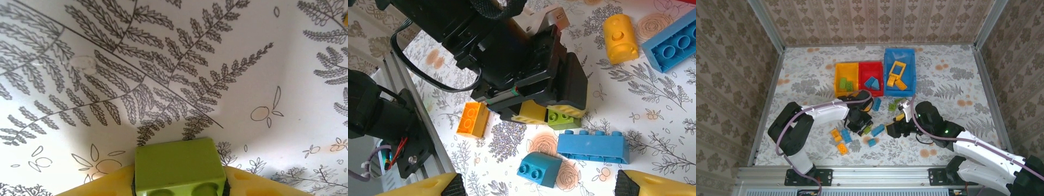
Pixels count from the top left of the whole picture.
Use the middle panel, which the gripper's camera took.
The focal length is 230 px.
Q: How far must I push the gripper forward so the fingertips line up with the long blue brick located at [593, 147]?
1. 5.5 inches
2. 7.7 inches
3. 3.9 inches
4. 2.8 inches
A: 3
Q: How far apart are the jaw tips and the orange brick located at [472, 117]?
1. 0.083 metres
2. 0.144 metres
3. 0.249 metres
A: 3
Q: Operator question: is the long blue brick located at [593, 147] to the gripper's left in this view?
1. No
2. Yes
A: 1
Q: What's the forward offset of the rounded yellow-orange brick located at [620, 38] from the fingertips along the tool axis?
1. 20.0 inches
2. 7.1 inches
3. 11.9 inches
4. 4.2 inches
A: 2
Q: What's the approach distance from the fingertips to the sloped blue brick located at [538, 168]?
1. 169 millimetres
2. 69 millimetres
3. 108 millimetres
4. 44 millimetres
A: 3
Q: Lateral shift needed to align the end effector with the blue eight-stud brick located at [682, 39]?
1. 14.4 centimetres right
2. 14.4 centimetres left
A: 1
